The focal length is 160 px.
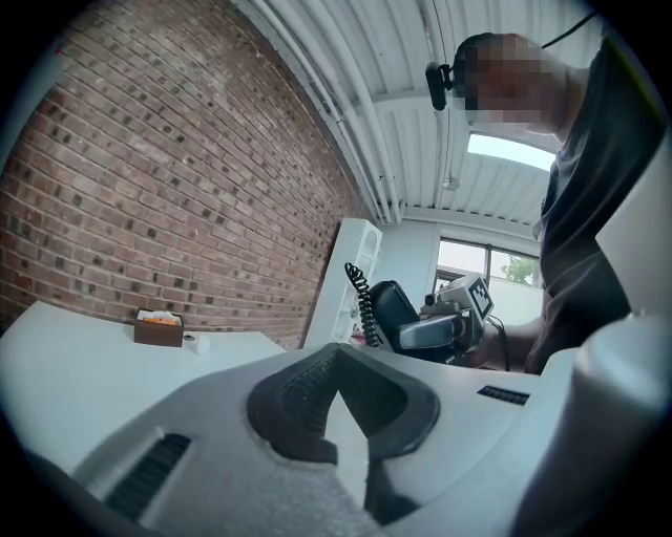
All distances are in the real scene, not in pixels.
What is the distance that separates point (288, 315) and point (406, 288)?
181.1 centimetres

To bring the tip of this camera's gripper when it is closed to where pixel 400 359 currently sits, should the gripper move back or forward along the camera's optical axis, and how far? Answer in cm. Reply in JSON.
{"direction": "back", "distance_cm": 2.9}

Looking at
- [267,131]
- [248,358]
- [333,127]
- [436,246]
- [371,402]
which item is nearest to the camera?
[371,402]

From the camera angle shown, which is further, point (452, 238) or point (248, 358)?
point (452, 238)

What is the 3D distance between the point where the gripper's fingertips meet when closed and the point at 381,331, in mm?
76

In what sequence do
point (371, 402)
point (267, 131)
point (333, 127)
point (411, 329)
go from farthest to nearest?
point (333, 127), point (267, 131), point (411, 329), point (371, 402)

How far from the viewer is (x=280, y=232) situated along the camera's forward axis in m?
1.060

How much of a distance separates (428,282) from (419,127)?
6.722 ft

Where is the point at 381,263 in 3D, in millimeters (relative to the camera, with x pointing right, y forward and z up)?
(759, 2525, 36)

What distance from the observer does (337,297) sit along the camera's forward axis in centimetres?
142.1

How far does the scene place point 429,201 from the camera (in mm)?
2292

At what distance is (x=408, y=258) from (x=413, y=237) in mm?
382

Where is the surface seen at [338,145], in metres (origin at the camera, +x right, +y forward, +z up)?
(0.036, 1.409, 1.253)

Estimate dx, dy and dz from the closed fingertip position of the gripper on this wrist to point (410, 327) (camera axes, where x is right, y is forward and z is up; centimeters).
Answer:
(6.9, 3.8, -1.0)

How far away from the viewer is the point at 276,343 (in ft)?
3.924

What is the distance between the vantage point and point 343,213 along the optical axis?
1.761 metres

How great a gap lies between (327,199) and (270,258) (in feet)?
2.624

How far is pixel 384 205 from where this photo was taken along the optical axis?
2.120 m

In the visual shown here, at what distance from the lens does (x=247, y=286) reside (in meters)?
0.903

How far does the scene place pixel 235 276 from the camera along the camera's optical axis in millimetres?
827

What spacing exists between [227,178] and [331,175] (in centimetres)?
100.5

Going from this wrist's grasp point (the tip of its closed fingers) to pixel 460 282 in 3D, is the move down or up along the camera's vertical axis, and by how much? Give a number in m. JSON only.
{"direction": "up", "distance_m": 0.028}

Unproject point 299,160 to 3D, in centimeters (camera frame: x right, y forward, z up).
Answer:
(-26.4, 104.6, 78.8)

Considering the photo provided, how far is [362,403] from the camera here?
0.256 ft

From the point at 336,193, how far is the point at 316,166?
1.299ft

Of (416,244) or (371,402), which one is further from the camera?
(416,244)

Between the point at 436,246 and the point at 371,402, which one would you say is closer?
the point at 371,402
